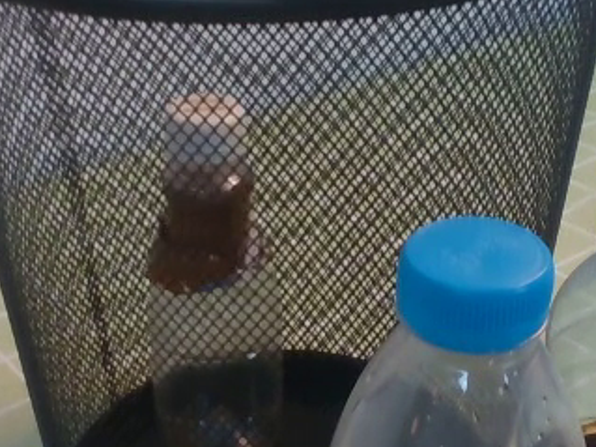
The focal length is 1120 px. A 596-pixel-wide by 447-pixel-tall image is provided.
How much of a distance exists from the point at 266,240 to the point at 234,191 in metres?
0.019

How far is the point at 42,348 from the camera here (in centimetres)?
39.2

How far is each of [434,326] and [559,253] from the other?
1.457 ft

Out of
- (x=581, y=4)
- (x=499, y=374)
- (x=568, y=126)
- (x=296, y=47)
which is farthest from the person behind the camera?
(x=568, y=126)

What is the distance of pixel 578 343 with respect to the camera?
312 mm

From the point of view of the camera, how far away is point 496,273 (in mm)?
226

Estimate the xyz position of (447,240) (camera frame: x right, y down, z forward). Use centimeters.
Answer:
(3.1, 0.4, 23.7)

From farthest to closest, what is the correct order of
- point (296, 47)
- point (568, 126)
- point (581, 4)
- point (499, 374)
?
point (568, 126)
point (581, 4)
point (296, 47)
point (499, 374)

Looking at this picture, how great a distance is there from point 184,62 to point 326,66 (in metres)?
0.034

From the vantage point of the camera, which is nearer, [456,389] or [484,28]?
[456,389]

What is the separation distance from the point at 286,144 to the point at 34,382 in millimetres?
165

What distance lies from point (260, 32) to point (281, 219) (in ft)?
0.208

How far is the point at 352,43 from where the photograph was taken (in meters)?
0.271

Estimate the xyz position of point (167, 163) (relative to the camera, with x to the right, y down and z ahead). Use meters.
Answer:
(-0.035, -0.016, 0.305)

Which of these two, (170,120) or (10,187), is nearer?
(170,120)

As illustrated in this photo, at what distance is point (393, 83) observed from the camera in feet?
0.939

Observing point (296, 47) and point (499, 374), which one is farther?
point (296, 47)

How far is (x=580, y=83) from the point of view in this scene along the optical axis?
13.56 inches

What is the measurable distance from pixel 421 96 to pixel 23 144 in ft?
0.382

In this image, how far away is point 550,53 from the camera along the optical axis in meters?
0.316

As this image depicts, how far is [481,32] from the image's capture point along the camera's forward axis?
28.9 centimetres

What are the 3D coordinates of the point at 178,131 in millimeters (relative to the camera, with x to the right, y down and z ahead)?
(-31, -24, 296)

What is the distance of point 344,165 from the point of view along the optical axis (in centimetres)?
30.6
